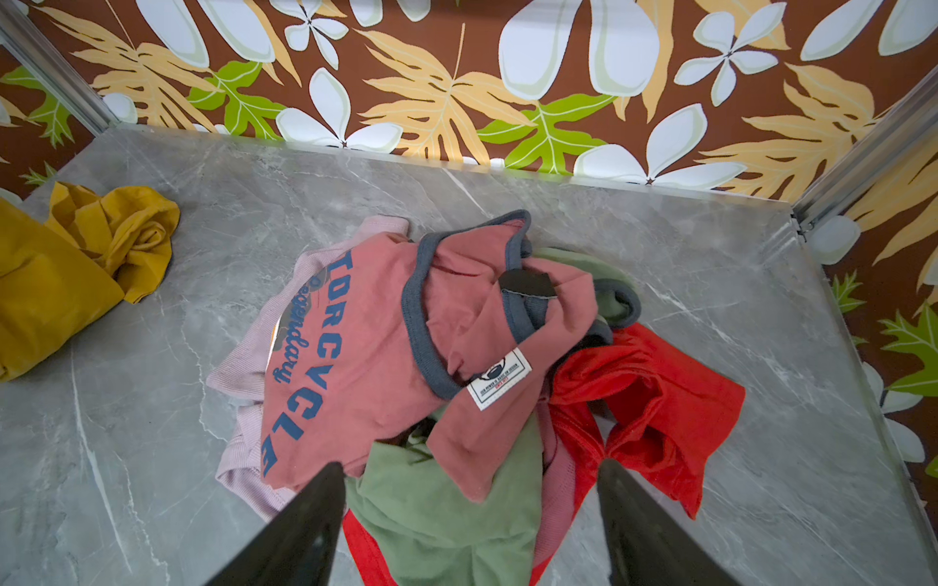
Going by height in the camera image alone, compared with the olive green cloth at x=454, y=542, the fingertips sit higher.
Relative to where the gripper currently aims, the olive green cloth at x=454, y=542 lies 0.7 centimetres to the left and 14.2 centimetres down.
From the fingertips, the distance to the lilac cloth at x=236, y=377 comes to 34.4 centimetres.
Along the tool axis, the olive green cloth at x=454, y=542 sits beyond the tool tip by 5.9 centimetres.
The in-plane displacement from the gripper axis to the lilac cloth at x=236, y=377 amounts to 23.7 centimetres to the left and 13.9 centimetres down.
